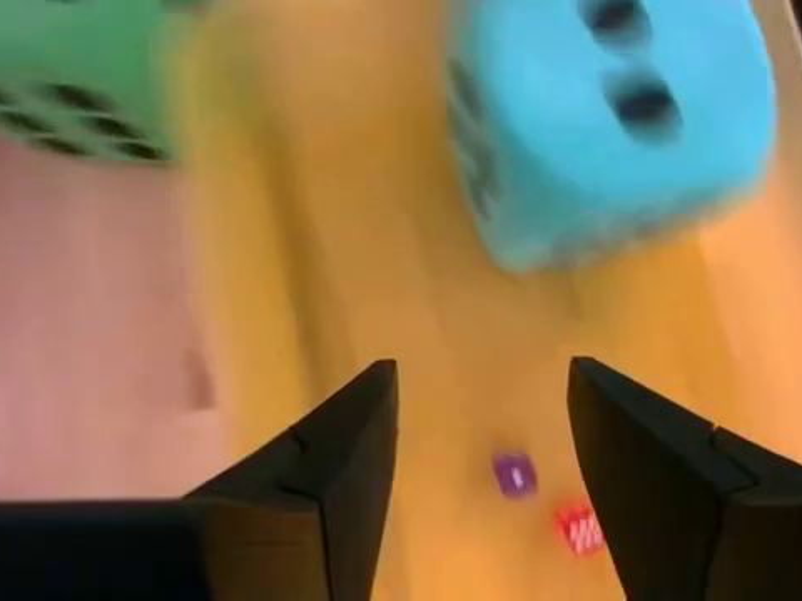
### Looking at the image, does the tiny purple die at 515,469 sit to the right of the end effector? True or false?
True.

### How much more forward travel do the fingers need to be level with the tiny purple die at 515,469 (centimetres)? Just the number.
7.5

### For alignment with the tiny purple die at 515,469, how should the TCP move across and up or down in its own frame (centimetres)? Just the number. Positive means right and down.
(1.6, 7.7)

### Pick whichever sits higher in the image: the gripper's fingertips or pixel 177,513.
The gripper's fingertips.

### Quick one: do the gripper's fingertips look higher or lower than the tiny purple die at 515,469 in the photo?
Higher.

